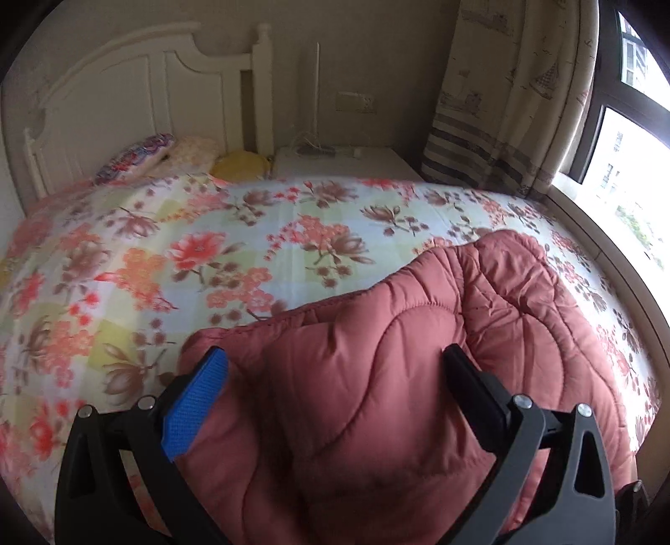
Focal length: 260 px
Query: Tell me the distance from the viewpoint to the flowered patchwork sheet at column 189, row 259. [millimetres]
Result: 291 mm
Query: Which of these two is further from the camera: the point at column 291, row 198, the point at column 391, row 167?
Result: The point at column 391, row 167
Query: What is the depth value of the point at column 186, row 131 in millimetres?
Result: 842 mm
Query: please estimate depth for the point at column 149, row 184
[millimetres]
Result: 338 mm
